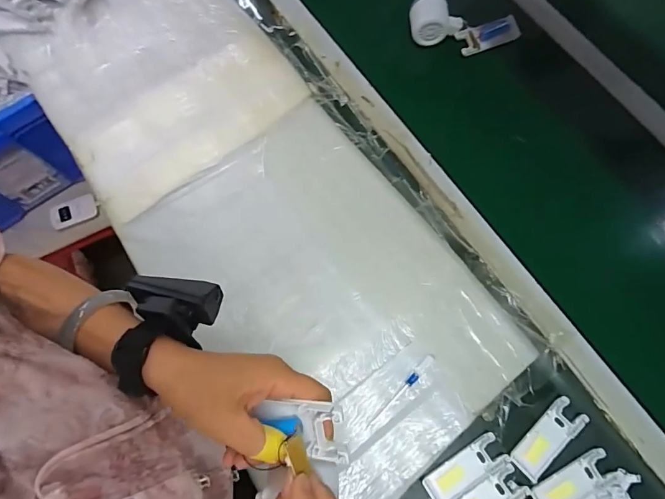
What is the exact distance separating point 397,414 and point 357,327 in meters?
0.118

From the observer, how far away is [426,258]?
565 millimetres

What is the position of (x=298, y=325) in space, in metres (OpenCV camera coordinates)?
(-0.046, 0.102, 0.537)

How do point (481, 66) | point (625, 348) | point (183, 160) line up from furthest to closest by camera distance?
point (625, 348), point (481, 66), point (183, 160)

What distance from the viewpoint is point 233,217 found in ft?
1.928

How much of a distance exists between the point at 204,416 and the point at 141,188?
44.2 centimetres

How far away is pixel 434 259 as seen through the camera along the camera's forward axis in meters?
0.564

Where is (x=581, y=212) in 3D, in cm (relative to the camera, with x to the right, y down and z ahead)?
(44.9, -6.6, 74.0)

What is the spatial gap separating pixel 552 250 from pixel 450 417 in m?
0.465

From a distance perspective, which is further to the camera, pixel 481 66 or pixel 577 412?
pixel 481 66

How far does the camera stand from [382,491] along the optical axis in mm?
468

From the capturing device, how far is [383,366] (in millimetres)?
512

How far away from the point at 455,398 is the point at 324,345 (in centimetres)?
17.8

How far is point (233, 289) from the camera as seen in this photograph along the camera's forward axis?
0.556 meters

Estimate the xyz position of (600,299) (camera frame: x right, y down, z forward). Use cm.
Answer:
(51.8, 9.8, 78.5)

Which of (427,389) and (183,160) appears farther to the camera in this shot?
(183,160)

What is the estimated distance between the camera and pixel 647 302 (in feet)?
2.423

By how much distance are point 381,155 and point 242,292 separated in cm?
28.6

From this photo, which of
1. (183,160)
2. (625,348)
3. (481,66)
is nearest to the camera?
(183,160)

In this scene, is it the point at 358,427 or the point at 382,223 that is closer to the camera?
the point at 358,427

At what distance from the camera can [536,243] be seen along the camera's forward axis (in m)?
0.803

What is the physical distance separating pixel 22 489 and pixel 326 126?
0.552 meters

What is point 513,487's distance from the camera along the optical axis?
474 millimetres
